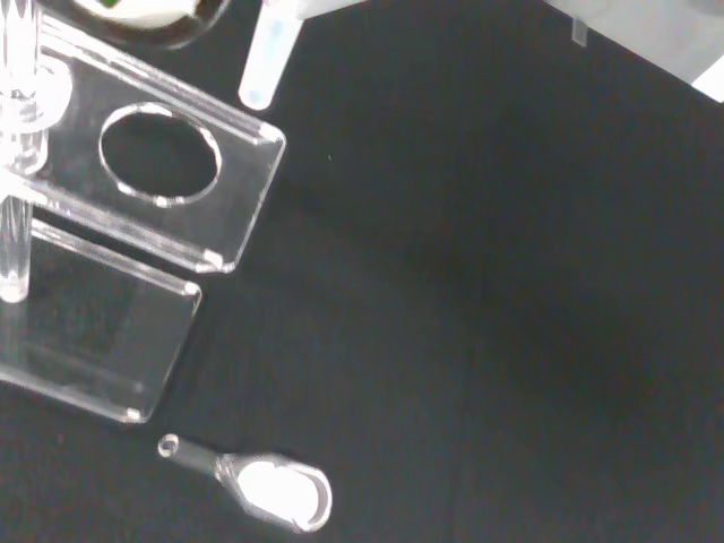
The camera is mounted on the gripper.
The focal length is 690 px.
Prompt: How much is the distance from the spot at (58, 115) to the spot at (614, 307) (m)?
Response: 0.476 meters

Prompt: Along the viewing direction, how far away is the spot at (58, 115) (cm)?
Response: 47.1 centimeters

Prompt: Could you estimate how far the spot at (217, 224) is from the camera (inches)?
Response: 19.1 inches

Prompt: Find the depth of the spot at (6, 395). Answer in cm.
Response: 38.4 centimeters

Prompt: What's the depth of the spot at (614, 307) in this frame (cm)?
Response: 62.2 centimeters

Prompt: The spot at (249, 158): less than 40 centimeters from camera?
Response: nope

